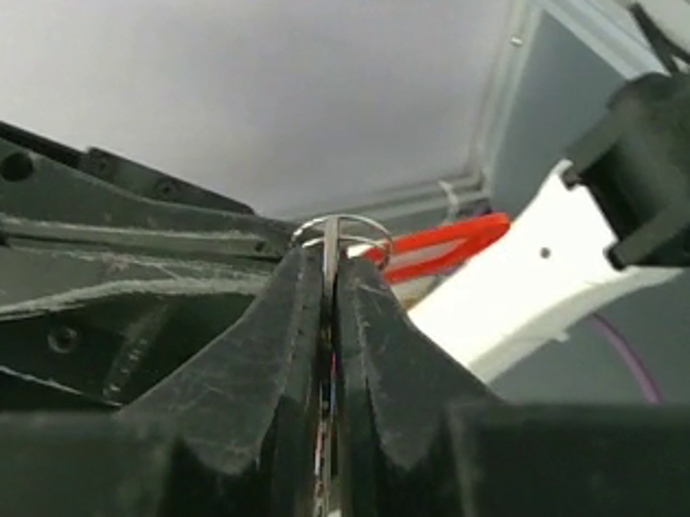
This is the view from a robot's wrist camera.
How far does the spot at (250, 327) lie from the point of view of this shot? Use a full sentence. Along the camera's viewing axis, the spot at (250, 327) is 0.105 meters out.
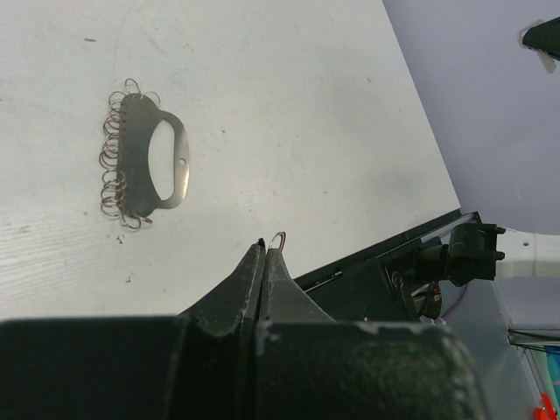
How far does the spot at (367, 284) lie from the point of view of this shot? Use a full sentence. Along the camera's viewing axis, the spot at (367, 284) is 0.560 meters out.
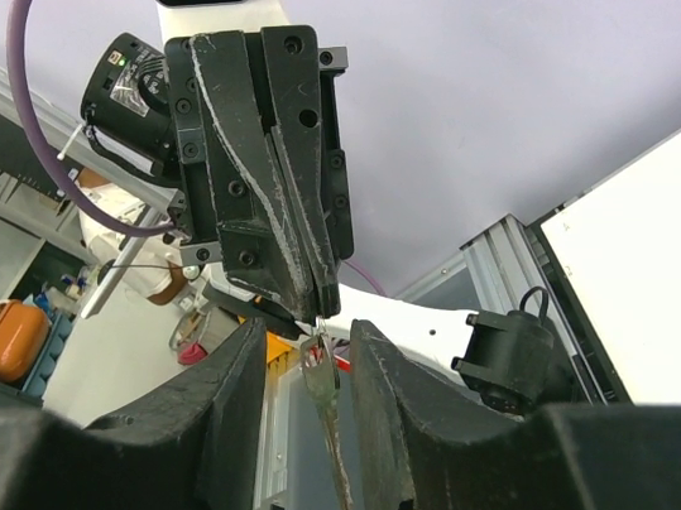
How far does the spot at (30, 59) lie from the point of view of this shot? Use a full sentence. Along the camera's viewing axis, the spot at (30, 59) is 0.556 meters out.
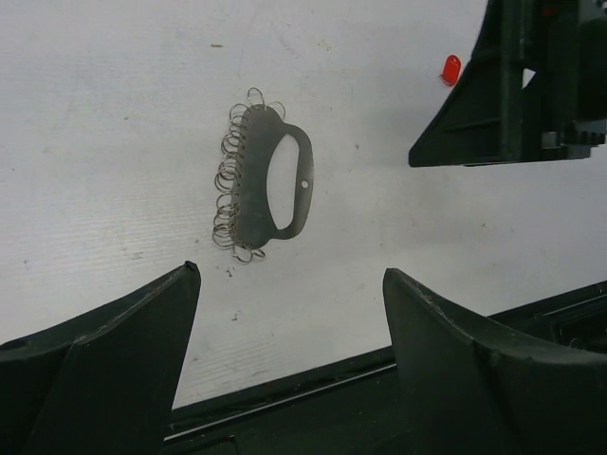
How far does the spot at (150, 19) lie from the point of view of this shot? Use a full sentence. Along the camera's viewing axis, the spot at (150, 19) is 0.374 meters out.
